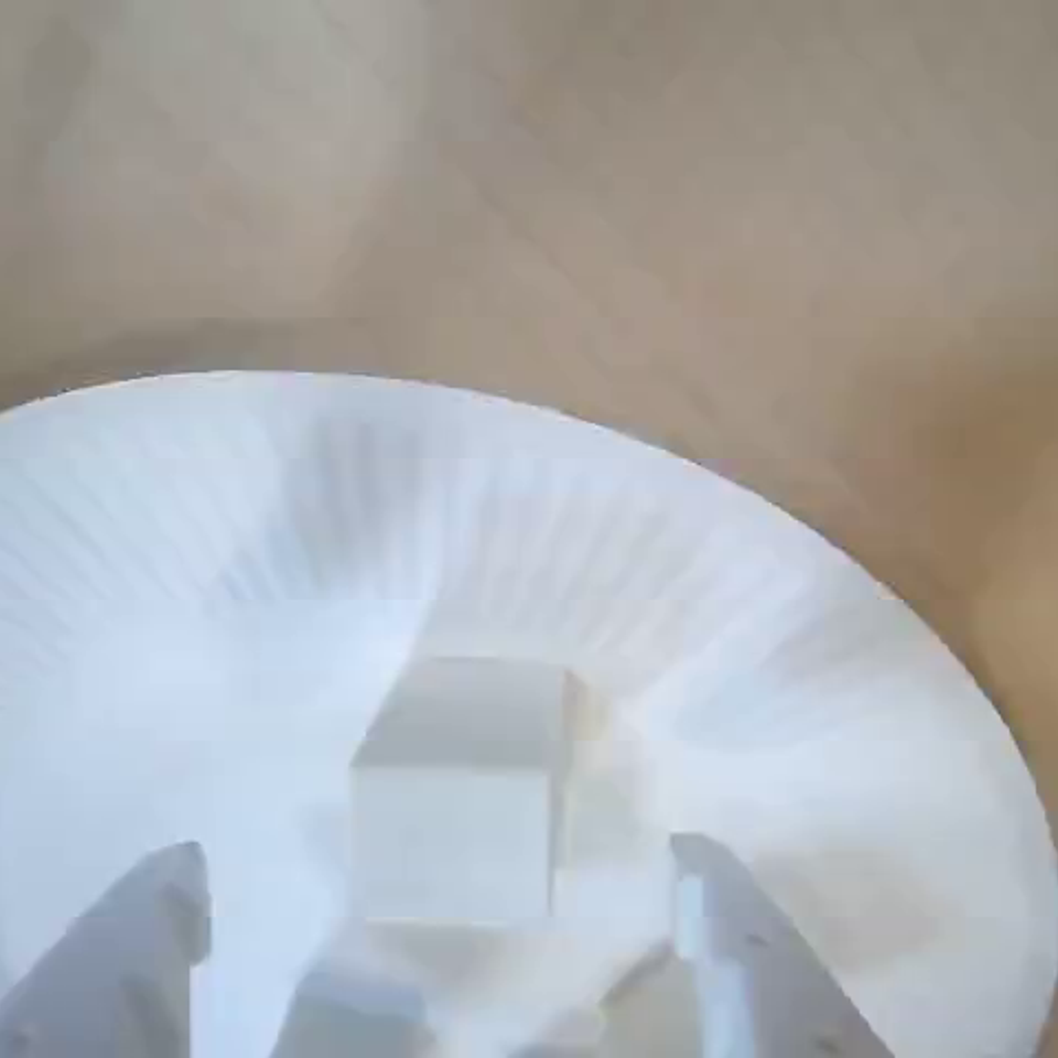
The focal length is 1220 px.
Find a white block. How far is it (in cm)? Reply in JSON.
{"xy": [457, 770], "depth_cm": 12.1}
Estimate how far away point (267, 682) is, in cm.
14.1
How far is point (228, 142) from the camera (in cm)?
12.1
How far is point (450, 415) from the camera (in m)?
0.122
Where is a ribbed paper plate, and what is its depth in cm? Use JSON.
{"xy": [133, 607], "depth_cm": 13.4}
